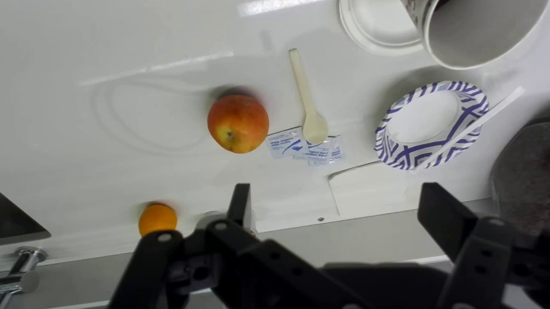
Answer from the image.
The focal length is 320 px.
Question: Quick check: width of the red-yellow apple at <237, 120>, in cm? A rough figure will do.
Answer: 7 centimetres

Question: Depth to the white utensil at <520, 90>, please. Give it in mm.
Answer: 384 millimetres

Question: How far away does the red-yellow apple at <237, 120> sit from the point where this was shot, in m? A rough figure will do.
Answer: 0.37 metres

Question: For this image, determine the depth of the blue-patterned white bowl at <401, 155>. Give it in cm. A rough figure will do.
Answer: 47 centimetres

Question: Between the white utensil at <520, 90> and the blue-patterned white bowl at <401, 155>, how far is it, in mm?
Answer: 161 millimetres

